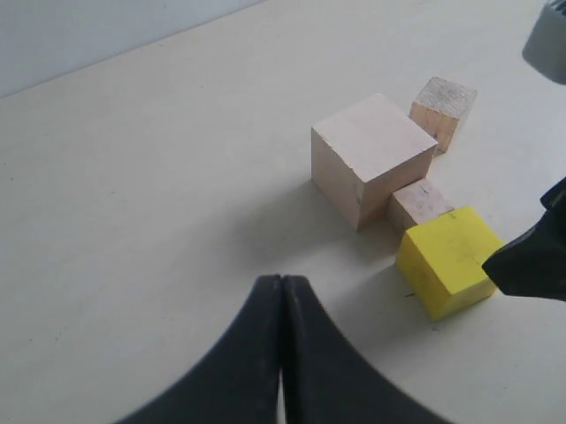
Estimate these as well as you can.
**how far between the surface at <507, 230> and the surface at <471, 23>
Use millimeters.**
Just about 329 mm.

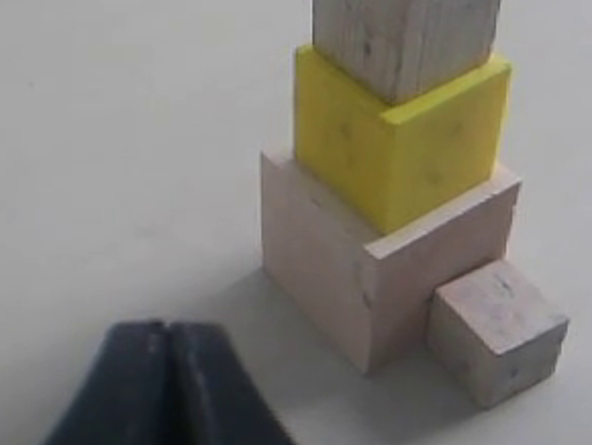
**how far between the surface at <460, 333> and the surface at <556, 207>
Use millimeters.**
Just about 116 mm.

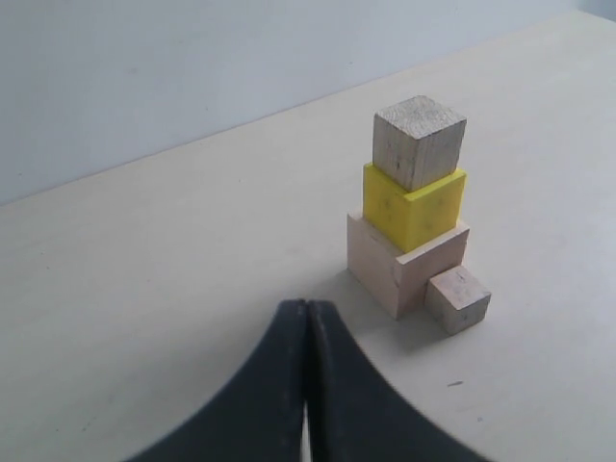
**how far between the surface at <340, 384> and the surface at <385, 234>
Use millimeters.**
Just about 313 mm.

